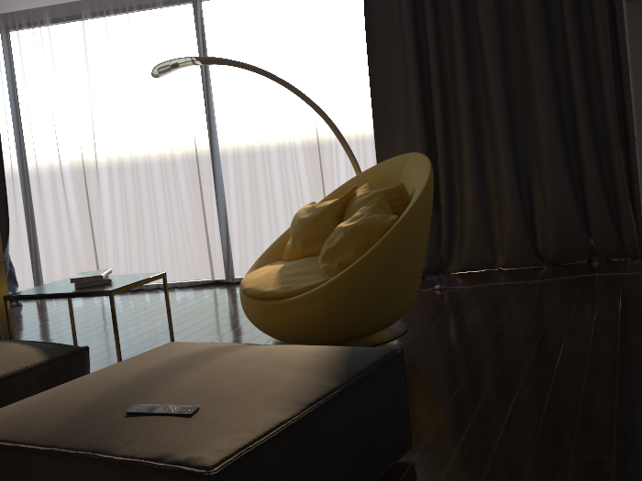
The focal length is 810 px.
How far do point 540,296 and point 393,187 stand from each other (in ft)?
4.39

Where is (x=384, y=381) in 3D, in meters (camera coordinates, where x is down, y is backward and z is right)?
(0.45, -2.63, 0.21)

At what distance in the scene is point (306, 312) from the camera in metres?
4.04

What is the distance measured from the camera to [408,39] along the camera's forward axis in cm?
596

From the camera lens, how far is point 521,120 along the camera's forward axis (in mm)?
5991

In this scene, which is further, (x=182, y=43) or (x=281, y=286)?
(x=182, y=43)

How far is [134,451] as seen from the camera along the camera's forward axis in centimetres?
207

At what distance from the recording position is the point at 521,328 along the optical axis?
14.3 ft

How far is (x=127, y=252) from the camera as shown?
7300mm

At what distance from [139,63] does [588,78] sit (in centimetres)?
375

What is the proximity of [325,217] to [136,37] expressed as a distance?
3.18m

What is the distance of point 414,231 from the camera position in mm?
4071

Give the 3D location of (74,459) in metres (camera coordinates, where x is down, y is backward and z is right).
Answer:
(0.56, -2.13, -0.63)

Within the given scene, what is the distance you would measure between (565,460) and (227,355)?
1153 mm

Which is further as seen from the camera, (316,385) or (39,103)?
(39,103)

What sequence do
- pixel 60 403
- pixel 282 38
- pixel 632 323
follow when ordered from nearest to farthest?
1. pixel 60 403
2. pixel 632 323
3. pixel 282 38

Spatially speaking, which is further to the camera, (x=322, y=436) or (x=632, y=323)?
(x=632, y=323)

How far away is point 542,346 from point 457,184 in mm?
2421

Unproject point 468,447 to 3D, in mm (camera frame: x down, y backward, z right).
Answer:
(719, -2831, 512)

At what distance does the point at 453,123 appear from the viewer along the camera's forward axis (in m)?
6.11

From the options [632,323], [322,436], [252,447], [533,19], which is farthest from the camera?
[533,19]

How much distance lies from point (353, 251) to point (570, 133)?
2.60 meters

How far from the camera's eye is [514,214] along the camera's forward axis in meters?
6.01
